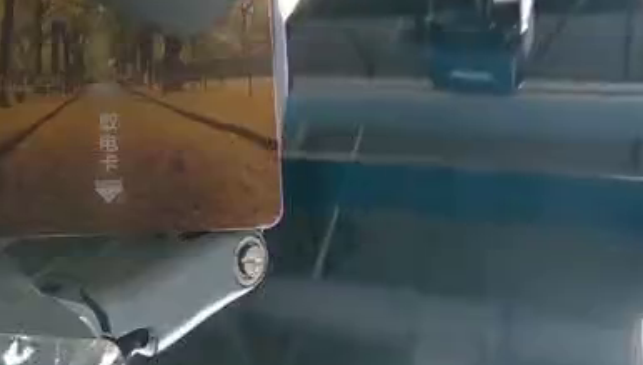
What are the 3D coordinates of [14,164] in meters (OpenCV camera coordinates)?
(-0.051, -0.003, 0.114)

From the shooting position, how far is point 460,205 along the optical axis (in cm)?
201.5

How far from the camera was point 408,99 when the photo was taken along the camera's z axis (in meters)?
2.19

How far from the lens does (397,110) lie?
2.24m

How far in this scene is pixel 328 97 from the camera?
232.3 centimetres

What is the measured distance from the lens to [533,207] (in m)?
1.93

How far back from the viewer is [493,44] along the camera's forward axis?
1.94m

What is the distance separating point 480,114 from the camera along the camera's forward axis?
213.0cm

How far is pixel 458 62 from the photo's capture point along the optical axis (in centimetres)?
199.1
